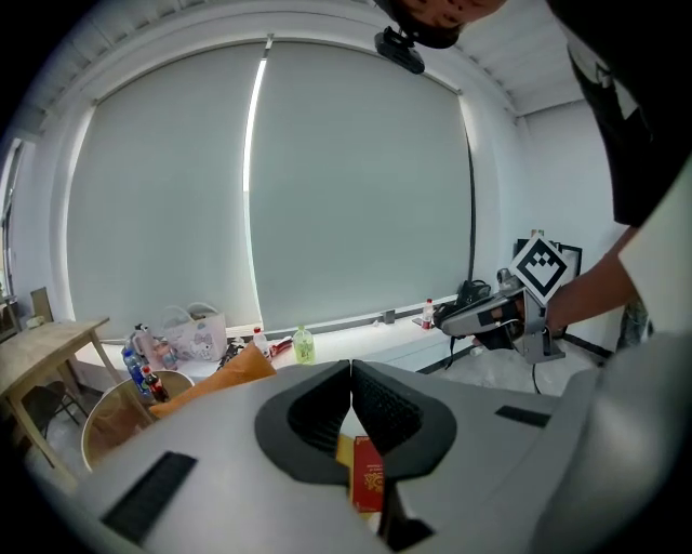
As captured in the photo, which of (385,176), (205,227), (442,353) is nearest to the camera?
(205,227)

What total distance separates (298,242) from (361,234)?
35.2cm

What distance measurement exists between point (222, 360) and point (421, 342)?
3.780 feet

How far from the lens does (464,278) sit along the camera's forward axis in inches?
51.17

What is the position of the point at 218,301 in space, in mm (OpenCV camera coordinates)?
(-730, 126, 785)

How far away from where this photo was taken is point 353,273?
37.32 inches

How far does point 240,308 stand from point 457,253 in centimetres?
161.6

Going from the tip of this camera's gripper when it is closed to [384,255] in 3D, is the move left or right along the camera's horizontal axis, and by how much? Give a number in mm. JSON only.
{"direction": "right", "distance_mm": 214}

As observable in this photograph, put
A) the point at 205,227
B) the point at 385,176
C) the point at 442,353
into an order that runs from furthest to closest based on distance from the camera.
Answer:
the point at 442,353
the point at 385,176
the point at 205,227

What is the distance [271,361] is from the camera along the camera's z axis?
2.366 feet

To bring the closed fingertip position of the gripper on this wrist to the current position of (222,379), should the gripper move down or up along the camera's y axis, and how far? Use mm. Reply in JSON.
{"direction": "down", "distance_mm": 219}

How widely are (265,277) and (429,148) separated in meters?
1.392

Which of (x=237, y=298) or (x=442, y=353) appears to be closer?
(x=237, y=298)

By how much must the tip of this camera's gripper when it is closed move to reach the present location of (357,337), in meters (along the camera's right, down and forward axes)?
(0.049, 0.310, 0.886)

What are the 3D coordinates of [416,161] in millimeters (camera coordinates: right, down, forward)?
(463, -795, 925)

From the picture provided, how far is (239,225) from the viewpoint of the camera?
74.3cm

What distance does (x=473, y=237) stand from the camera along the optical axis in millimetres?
1239

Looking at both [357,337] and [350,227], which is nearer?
[350,227]

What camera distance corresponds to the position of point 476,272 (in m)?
1.278

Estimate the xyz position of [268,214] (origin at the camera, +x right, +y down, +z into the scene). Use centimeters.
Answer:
(-39.8, -32.2, 74.4)

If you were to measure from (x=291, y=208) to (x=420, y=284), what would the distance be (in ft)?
3.174

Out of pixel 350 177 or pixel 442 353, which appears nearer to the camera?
pixel 350 177

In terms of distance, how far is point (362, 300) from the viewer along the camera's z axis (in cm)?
100.5

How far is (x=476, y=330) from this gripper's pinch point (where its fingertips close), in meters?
0.168

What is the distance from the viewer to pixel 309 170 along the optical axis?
75.6 centimetres

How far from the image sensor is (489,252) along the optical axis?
3.738 feet

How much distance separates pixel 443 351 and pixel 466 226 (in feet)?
3.388
